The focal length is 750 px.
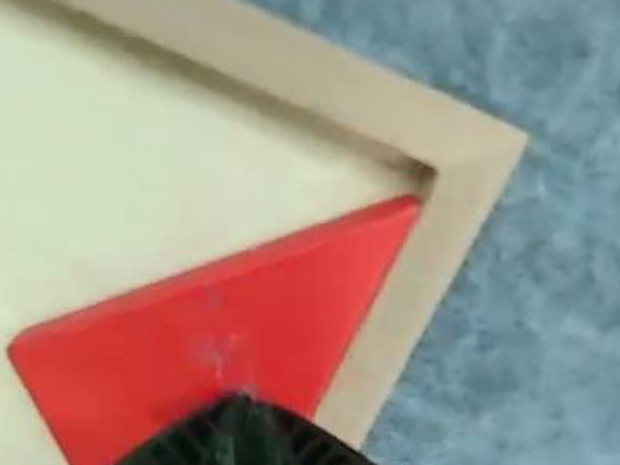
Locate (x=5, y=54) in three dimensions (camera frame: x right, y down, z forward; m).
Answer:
(-0.045, -0.026, 0.112)

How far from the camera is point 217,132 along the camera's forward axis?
0.114 metres

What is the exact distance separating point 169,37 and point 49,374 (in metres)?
0.056

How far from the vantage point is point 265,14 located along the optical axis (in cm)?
10.5

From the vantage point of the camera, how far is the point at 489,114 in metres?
0.115

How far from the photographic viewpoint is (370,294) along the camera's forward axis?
0.114 metres

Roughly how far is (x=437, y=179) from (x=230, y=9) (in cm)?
3.7

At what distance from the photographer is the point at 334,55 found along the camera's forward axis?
10.6 centimetres

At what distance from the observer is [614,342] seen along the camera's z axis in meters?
0.125

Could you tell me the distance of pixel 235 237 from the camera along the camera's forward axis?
4.68 inches

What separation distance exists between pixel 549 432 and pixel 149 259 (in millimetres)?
75

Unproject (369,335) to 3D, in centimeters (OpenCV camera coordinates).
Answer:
(0.9, 1.6, 11.6)

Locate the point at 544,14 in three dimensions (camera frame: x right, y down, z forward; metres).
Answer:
(0.034, -0.031, 0.111)

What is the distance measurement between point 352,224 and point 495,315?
0.101ft

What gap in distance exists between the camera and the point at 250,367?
0.118m

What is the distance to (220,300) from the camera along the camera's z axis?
0.378ft

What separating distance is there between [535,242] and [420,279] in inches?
0.83

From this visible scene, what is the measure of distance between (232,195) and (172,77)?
0.020m
